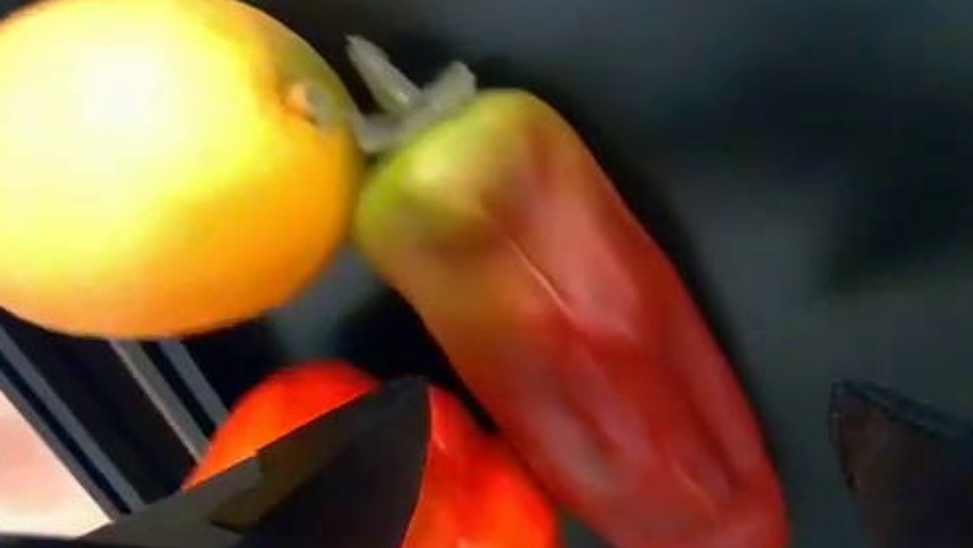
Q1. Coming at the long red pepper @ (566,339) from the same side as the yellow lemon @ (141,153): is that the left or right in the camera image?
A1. Left

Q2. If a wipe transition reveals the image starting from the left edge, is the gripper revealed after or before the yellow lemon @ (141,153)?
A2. After

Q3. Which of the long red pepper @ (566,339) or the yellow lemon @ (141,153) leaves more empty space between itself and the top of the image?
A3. The long red pepper

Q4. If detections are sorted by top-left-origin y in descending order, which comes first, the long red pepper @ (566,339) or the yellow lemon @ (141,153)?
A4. The long red pepper

